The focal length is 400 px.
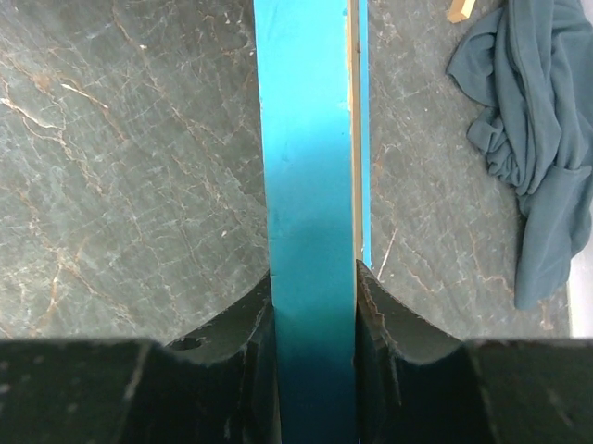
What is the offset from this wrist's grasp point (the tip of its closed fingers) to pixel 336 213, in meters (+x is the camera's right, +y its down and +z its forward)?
(0.001, -0.019, -0.050)

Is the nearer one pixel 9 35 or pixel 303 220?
pixel 303 220

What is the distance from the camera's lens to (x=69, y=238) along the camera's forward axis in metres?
0.331

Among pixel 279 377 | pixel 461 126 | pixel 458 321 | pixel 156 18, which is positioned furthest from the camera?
pixel 458 321

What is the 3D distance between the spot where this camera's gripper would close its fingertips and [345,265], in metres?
0.049

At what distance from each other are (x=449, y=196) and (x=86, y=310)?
1.309 feet

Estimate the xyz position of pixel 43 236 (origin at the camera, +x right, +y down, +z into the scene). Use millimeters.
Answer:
(-197, 11, 325)

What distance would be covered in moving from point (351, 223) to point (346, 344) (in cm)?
3.1

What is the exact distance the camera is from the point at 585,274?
0.597m

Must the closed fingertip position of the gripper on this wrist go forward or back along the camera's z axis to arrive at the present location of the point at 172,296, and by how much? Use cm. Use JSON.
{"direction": "forward", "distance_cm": 22.0}

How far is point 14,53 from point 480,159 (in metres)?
0.473

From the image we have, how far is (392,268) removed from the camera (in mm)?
461

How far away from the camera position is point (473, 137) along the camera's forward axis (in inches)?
18.30

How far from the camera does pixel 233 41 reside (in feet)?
1.162

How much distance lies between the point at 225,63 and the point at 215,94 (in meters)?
0.029

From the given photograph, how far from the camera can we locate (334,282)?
101 millimetres

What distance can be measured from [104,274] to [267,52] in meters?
0.306

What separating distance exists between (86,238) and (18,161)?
73 mm

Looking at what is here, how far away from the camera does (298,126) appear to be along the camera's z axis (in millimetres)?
97

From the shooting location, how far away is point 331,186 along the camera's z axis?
0.099m

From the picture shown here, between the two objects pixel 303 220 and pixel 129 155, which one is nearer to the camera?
pixel 303 220

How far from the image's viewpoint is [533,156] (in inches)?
17.67

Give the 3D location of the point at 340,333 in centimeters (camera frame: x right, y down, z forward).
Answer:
(1.1, 2.9, 10.2)

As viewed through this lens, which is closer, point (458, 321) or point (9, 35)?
point (9, 35)

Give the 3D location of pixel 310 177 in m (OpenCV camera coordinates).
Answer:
(0.004, -0.011, 0.099)

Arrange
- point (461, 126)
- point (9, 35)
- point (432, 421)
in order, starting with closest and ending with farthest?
point (432, 421), point (9, 35), point (461, 126)

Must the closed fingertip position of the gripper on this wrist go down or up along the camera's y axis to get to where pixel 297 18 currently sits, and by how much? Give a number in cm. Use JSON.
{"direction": "up", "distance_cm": 6.4}
